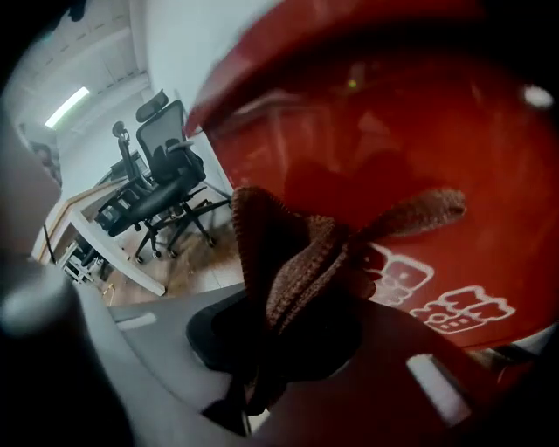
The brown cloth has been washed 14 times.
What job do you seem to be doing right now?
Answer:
I seem to be wiping a shiny red surface with a cloth.
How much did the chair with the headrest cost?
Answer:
I can't tell its price from here.
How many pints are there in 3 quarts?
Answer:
6 pints
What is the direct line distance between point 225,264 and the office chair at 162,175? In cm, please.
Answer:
79.3cm
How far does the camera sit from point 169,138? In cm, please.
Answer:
64.5cm
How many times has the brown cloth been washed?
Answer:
14 times
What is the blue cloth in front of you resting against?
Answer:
The cloth in front of me is brown, not blue, and it's up against a shiny red surface.
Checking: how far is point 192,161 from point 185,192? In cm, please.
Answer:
19.0cm
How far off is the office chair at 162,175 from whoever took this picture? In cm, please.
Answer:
73.3cm
